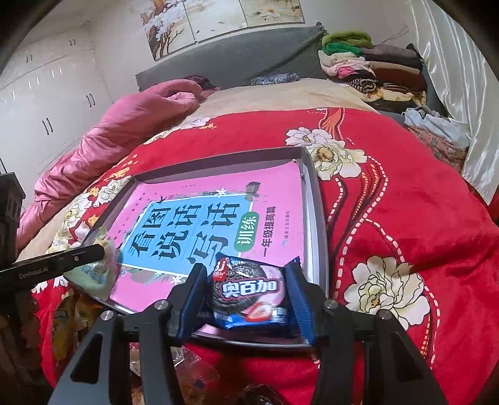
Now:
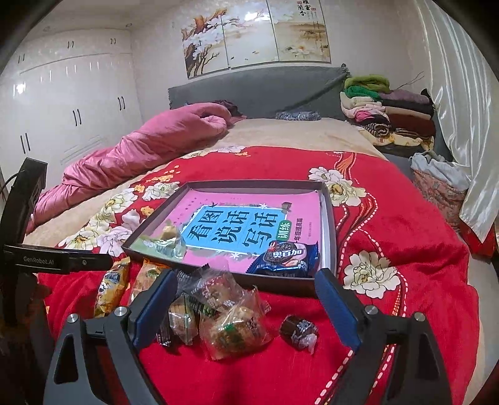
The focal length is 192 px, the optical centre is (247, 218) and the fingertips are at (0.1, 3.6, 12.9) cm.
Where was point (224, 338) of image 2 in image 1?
out of view
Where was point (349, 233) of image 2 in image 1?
[351, 230]
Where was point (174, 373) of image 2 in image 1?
out of view
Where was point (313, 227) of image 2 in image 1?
[292, 220]
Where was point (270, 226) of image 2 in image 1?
[227, 224]
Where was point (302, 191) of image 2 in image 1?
[275, 162]
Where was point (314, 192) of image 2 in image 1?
[292, 163]
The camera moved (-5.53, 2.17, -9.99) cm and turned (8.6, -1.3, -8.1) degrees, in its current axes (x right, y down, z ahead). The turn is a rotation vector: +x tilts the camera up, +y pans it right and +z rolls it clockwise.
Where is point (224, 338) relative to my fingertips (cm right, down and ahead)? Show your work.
Match in image 1: out of view, so can't triangulate
Depth ≈ 13.8 cm
Right of the camera ≈ -1.9 cm
Down from the camera ≈ 10.2 cm
Offset = (right, down, depth) − fingertips = (-1.9, 10.2, 13.8) − (0.1, 3.6, 12.9) = (-2.0, 6.6, 0.9) cm
Between the fingers? no
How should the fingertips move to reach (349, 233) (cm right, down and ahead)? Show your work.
Match in image 1: (351, 230)
Lens distortion: large, but it has little effect on this depth
Corrected for the turn = (351, 230) rotated by (-8.6, 1.3, 8.1) degrees = (355, 275)
Disparity in y = 275 − 233 = 42 px
Pixels from centre = 275 − 218 = 57 px
Depth = (focal length × move down − pixels from centre × move ahead) ÷ disparity = (192 × 2.17 − 57 × (-9.99)) ÷ 42 = (416.64 − (-569.43)) ÷ 42 = 986.07 ÷ 42 = 23.5 cm
Right of the camera ≈ 14.0 cm
Down from the camera ≈ 2.1 cm
Offset = (right, down, depth) − fingertips = (14.0, 2.1, 23.5) − (0.1, 3.6, 12.9) = (13.9, -1.5, 10.6) cm
Between the fingers? no
